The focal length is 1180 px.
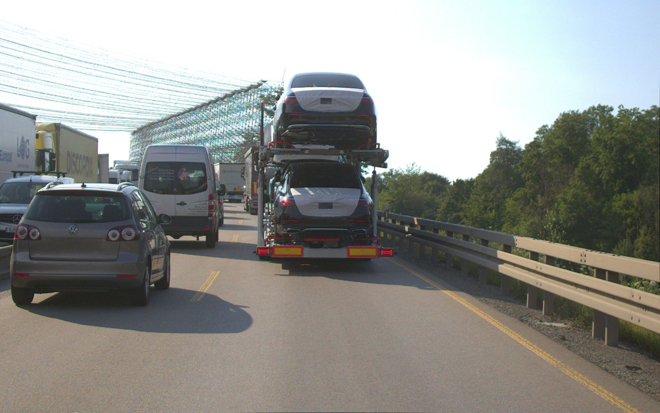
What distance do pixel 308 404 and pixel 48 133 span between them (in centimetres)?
3450

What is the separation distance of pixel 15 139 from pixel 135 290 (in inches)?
901

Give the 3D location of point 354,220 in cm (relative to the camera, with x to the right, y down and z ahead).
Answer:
(47, 33, 2103)

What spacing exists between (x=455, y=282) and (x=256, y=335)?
26.5ft

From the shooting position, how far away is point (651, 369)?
1061 cm

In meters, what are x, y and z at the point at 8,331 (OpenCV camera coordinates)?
(-3.35, 1.35, 12.35)

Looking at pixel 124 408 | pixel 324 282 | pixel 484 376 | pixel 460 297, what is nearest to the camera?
pixel 124 408

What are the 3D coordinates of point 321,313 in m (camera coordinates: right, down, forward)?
(-0.08, 1.37, 14.67)

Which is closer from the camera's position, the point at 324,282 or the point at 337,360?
the point at 337,360

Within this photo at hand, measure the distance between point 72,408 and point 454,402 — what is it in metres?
2.76

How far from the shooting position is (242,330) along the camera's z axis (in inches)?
506

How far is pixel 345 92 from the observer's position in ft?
69.0

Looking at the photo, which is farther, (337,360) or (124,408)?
(337,360)

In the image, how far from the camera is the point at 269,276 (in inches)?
818

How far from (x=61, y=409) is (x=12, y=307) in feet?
23.2

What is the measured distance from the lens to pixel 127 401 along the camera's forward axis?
333 inches

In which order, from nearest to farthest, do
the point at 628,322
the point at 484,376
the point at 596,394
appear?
the point at 596,394 → the point at 484,376 → the point at 628,322

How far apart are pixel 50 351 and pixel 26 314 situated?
128 inches

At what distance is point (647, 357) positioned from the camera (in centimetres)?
1162

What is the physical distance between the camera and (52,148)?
44.3 m

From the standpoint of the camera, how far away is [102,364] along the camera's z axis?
33.6 ft

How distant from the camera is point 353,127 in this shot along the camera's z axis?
21183 millimetres

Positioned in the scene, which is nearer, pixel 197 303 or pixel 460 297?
pixel 197 303
